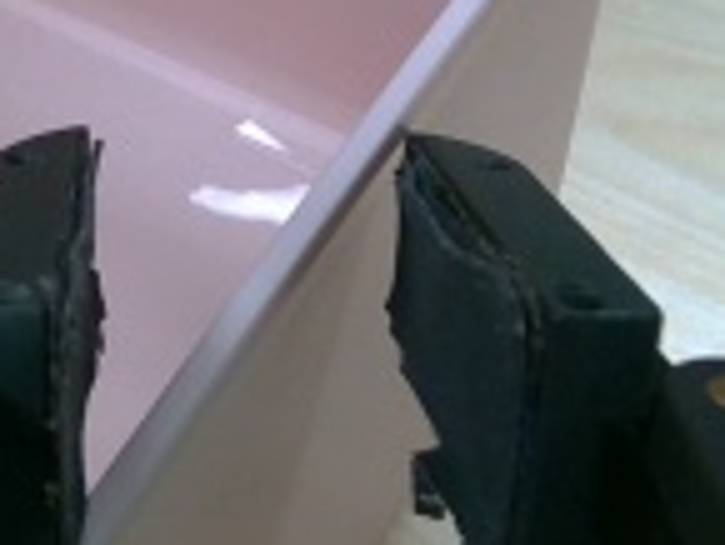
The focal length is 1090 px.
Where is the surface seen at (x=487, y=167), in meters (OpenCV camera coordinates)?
(0.010, -0.009, 0.092)

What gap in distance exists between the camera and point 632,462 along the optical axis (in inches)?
2.99

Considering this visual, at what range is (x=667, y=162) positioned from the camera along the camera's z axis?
0.841 feet

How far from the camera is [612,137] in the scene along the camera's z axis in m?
0.260

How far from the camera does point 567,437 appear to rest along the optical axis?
7.6 cm

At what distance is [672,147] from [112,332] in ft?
0.431

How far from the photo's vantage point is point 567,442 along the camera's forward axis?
7.6 centimetres

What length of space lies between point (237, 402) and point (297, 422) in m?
0.019

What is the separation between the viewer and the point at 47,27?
282 millimetres

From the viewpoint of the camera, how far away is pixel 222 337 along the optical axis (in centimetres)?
8.4

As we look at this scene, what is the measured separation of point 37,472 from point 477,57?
2.36 inches

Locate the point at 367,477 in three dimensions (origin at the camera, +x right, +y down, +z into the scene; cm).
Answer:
(0.0, 3.1, 17.3)

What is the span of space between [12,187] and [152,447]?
0.076ft

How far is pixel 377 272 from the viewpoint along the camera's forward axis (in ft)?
0.351

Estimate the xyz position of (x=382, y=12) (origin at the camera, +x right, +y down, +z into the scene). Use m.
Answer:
(0.004, -0.054, 0.224)

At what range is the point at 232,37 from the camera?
0.258 m

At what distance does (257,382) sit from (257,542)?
0.034 meters

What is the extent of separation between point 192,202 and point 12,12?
86 mm
